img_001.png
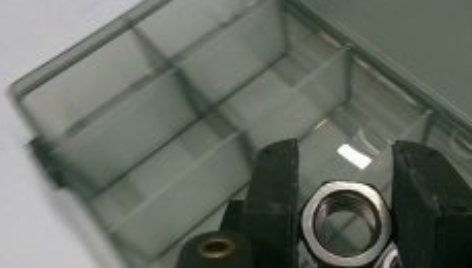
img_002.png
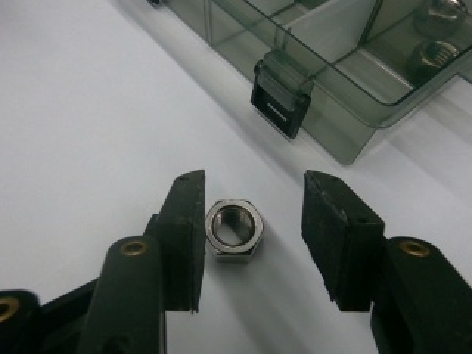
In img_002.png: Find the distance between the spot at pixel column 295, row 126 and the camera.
13.4 cm

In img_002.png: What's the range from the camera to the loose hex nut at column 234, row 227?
12.6 cm

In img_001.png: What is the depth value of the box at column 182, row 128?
24.1 cm

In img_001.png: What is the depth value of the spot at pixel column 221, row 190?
20.7 cm

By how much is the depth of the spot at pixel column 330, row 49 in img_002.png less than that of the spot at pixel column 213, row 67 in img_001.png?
7.1 cm

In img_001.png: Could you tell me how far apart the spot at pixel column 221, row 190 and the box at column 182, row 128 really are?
4.9 cm

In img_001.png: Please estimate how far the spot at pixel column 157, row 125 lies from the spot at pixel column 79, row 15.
12.6 cm

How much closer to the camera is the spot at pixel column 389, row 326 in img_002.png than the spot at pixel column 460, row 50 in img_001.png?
16.2 cm

